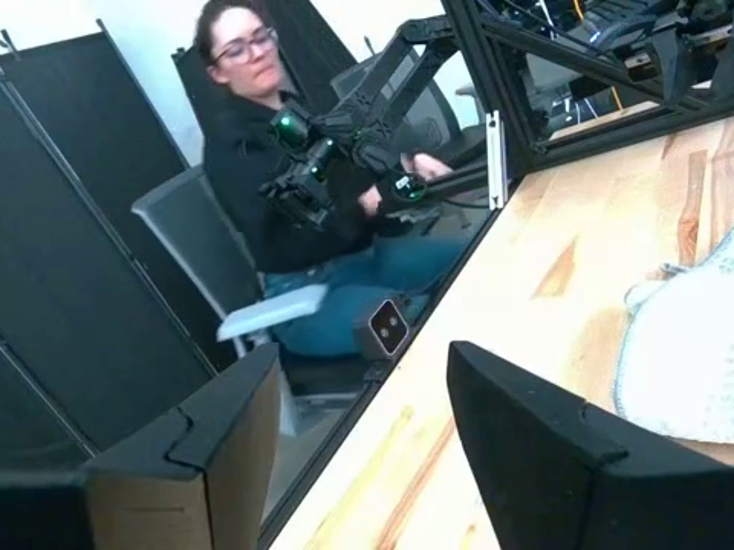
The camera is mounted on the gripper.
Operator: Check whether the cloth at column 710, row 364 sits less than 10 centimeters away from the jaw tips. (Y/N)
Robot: N
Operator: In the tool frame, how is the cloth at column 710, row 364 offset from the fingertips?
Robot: right by 20.3 centimeters / down by 8.4 centimeters / forward by 13.9 centimeters
